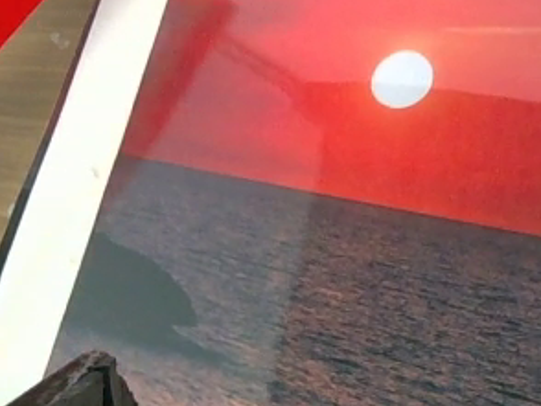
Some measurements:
Q1. At what distance from the camera does the point at (236, 232) appear?
A1. Looks like 30.1 cm.

Q2. If I'm looking through this camera, how far away is the point at (501, 357)?
A2. 22.8 cm, roughly.

Q3. which one closer to camera, the point at (188, 335) or the point at (492, 217)?
A3. The point at (492, 217) is nearer the lens.

Q4. What distance separates the point at (265, 175) from the camera?
A4. Roughly 30.0 cm.

Q5. How far away from the viewer does the point at (425, 21) sit?
A5. That's 27.4 cm.

